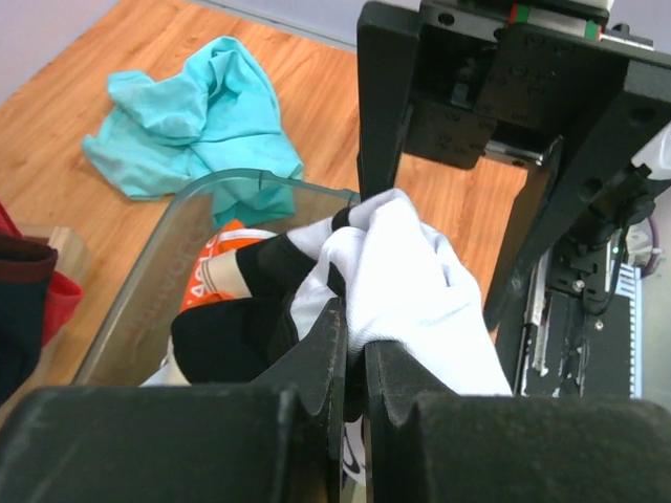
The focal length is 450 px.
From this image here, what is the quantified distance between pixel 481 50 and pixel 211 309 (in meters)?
0.276

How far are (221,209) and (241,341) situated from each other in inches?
8.87

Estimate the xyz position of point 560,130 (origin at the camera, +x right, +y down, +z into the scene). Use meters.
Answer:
(0.089, -0.048, 0.174)

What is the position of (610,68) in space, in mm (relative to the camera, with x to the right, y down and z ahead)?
(89, -59, 142)

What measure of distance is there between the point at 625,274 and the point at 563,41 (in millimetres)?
514

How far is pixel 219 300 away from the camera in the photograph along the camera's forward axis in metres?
0.400

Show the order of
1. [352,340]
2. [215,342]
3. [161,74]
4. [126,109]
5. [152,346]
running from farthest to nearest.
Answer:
[161,74], [126,109], [152,346], [215,342], [352,340]

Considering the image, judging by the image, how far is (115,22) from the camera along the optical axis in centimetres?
73.2

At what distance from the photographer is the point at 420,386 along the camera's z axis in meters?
0.082

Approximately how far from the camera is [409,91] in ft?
0.526

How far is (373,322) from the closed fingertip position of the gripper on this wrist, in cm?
3.4

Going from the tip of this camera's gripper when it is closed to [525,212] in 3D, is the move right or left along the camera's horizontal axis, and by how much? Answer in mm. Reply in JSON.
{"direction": "right", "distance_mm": 76}

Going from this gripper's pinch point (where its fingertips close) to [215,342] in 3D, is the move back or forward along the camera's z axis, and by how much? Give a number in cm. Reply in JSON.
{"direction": "forward", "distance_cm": 20.0}

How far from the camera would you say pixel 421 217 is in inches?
22.63

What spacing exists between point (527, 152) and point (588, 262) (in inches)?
16.25

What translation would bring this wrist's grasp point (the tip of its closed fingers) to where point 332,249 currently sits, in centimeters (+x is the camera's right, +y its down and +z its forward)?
(-0.8, -2.1, 0.0)

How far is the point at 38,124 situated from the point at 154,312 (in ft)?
1.112

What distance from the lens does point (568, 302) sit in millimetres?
523

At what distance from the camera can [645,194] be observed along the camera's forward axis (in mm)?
446

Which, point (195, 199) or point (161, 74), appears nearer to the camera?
point (195, 199)

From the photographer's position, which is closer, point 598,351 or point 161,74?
point 598,351

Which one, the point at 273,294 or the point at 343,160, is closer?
the point at 273,294

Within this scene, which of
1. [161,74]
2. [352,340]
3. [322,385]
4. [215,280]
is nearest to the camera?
[322,385]

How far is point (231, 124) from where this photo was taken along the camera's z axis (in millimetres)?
586

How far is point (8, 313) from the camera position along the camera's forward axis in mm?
328

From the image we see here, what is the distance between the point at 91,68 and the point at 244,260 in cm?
47.2

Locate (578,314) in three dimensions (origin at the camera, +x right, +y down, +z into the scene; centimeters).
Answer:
(28.5, 7.4, 51.3)
